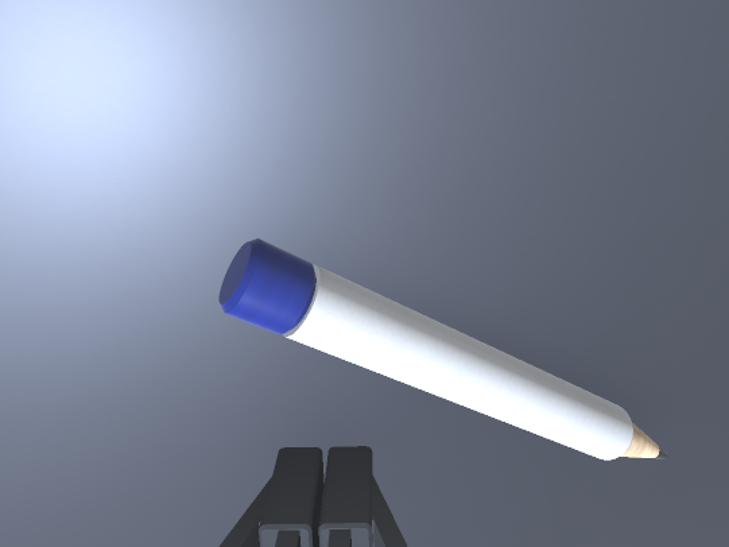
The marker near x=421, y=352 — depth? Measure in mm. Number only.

86

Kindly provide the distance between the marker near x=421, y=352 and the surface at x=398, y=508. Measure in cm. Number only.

6.4

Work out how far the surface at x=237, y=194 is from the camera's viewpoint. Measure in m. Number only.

0.078

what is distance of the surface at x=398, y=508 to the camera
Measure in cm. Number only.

13.3

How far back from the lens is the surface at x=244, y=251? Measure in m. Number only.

0.079

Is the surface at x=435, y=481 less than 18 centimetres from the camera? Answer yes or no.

Yes

